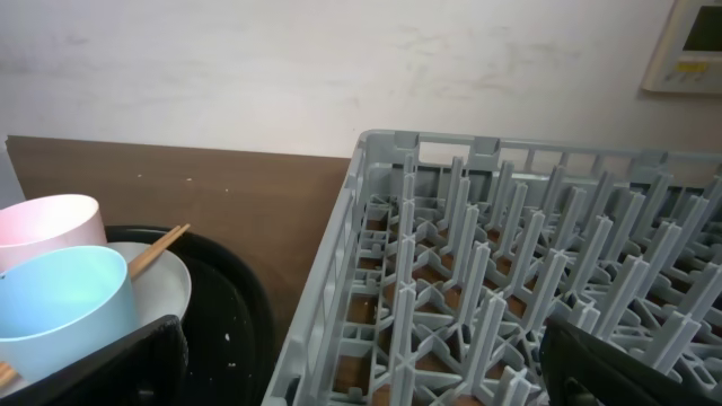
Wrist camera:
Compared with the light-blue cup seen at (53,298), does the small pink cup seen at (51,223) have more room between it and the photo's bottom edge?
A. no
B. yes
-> B
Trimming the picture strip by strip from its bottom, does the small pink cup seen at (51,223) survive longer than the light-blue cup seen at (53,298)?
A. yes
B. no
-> A
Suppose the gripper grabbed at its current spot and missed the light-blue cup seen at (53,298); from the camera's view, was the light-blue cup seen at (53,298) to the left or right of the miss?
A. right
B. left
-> B
